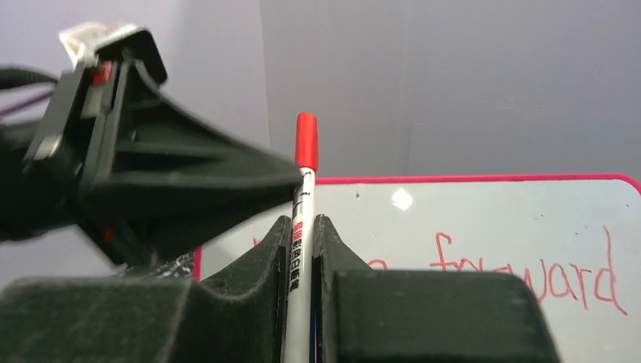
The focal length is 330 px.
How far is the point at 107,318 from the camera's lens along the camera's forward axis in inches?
1.21

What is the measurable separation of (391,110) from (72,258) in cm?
66.9

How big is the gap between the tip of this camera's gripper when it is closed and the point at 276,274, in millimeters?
62

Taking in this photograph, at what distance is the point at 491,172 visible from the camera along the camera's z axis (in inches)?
23.85

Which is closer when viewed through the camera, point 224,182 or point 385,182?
point 224,182

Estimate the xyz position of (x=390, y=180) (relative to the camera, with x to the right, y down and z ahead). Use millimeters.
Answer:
(64, -4, 302)

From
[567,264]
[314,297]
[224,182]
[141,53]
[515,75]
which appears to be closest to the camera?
[314,297]

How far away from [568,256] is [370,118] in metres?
0.496

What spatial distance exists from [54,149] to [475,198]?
30.2cm

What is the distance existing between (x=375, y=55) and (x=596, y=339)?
0.576 metres

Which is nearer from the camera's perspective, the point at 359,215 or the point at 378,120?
the point at 359,215

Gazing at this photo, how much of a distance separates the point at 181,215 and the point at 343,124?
0.644 m

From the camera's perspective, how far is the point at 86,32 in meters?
0.198

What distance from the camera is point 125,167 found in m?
0.138

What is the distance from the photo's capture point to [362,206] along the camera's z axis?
0.969ft

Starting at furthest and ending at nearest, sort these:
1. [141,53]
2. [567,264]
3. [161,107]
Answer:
[567,264]
[141,53]
[161,107]

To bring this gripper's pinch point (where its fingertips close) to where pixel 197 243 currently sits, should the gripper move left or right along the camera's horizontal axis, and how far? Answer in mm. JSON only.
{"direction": "left", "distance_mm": 53}

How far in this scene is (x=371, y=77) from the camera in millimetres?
693

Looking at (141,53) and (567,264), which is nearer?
(141,53)

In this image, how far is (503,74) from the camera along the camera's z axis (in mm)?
550

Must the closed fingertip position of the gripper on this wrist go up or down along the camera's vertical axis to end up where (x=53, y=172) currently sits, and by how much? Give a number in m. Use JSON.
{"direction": "up", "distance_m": 0.022}

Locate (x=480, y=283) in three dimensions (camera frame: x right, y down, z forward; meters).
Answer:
(0.016, 0.010, 0.033)

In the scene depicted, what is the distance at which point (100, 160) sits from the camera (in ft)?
0.419

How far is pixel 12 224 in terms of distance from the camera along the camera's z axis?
14.6cm

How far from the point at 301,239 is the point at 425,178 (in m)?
0.203

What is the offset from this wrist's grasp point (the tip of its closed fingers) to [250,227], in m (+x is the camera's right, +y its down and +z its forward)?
(-0.054, 0.020, 0.140)

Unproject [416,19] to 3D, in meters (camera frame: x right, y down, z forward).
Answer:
(0.178, -0.308, 0.605)
